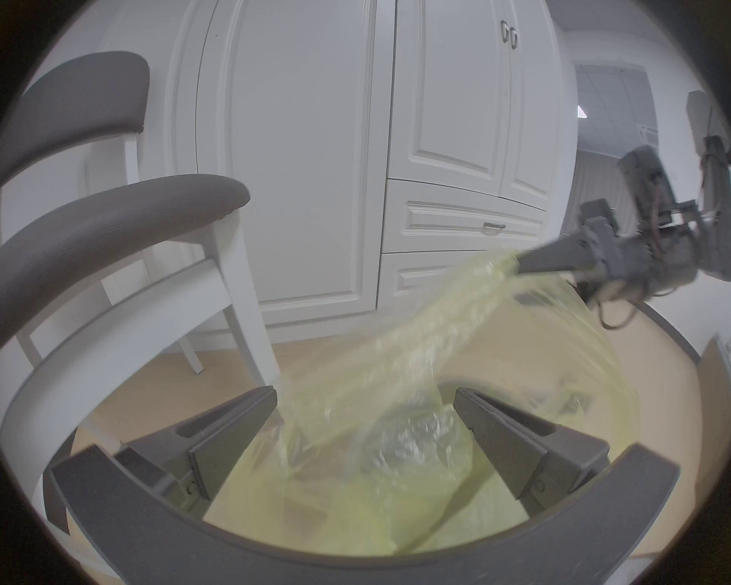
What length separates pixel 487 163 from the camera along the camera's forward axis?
1.475ft

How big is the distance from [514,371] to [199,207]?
2.378 ft

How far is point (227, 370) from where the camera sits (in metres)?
0.450

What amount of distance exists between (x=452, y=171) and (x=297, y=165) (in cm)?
37.7

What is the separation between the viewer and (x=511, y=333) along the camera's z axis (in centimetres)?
63.1

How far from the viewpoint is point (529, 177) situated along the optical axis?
51.5 centimetres

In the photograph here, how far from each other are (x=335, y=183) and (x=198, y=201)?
1.168 ft

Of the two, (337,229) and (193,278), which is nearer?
(193,278)

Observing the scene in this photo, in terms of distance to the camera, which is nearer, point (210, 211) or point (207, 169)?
point (210, 211)

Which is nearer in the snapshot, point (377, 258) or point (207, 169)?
point (207, 169)

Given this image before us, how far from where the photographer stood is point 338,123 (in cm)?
32.0

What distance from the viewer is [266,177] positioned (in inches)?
13.18

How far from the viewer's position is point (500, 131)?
405 millimetres

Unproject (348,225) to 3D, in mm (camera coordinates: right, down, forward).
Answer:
(-39, -154, 439)

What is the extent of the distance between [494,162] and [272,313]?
0.768 m

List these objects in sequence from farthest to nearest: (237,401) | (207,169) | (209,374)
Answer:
(209,374), (207,169), (237,401)

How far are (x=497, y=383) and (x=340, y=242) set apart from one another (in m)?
0.566

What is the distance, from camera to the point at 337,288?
20.25 inches

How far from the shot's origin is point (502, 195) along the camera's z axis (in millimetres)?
518

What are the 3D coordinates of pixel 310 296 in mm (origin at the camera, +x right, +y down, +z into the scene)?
(-143, 10, 505)

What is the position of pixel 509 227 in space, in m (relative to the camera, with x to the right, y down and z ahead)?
(0.519, -0.234, 0.590)

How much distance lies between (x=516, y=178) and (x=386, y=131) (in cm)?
49.0

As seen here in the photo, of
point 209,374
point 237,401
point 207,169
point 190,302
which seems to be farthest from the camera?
point 209,374
